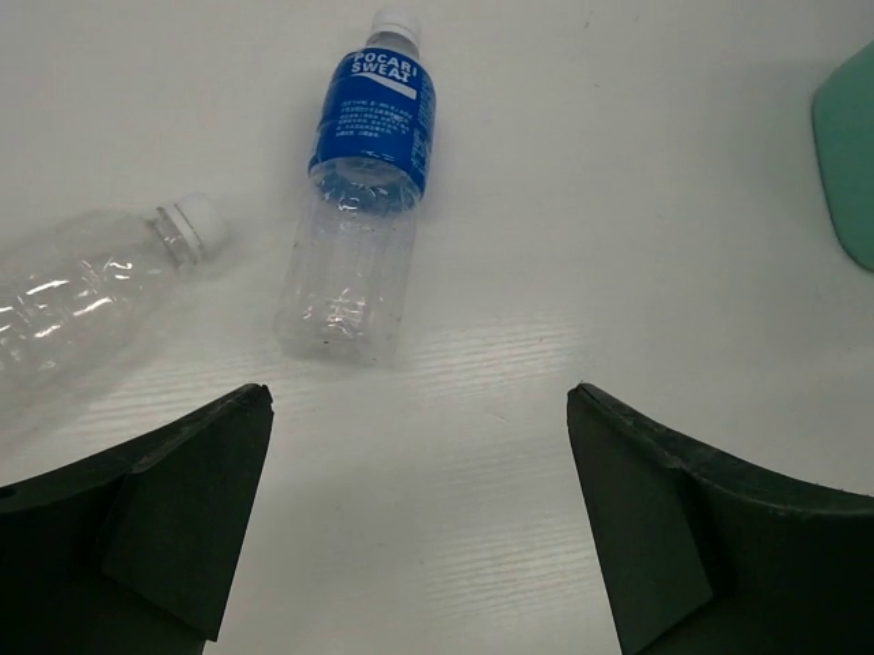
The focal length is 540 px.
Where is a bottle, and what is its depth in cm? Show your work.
Pixel: (342, 303)
Opposite edges: (308, 173), (421, 196)
Size in pixels = √((421 - 308)² + (196 - 173)²) = 115 px
Real size ≈ 6.3 cm
Distance from the camera = focal length · real size / size in pixels = 540 · 6.3 / 115 = 29.6 cm
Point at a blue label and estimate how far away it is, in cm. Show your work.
Pixel: (377, 112)
Opposite edges: (324, 105), (434, 126)
Size in pixels = √((434 - 324)² + (126 - 105)²) = 112 px
Real size ≈ 6.1 cm
Distance from the camera = focal length · real size / size in pixels = 540 · 6.1 / 112 = 29.4 cm
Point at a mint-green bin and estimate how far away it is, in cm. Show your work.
Pixel: (844, 98)
Opposite edges: (843, 64), (843, 246)
Size in pixels = 246 - 64 = 182 px
Real size ≈ 13.9 cm
Distance from the camera = focal length · real size / size in pixels = 540 · 13.9 / 182 = 41.2 cm
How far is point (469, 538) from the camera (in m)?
0.306
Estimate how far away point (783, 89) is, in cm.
44.0
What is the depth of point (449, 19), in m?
0.375
